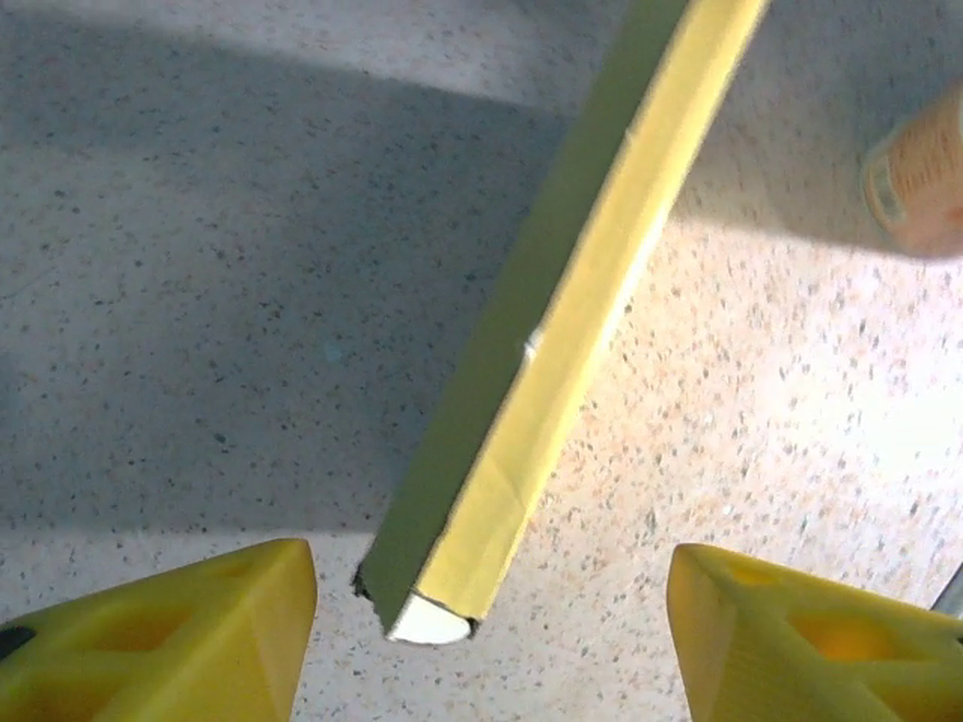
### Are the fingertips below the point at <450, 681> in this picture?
No.

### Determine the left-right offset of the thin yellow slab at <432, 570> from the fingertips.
1.1 cm to the left.

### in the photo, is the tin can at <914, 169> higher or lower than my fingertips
Higher.

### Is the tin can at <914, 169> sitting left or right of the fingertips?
Right.

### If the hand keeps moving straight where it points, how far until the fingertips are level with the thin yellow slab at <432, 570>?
1.7 cm.

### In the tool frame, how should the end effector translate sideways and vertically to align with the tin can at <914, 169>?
17.9 cm to the right, 3.3 cm up.

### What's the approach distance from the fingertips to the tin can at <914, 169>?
19.2 cm.

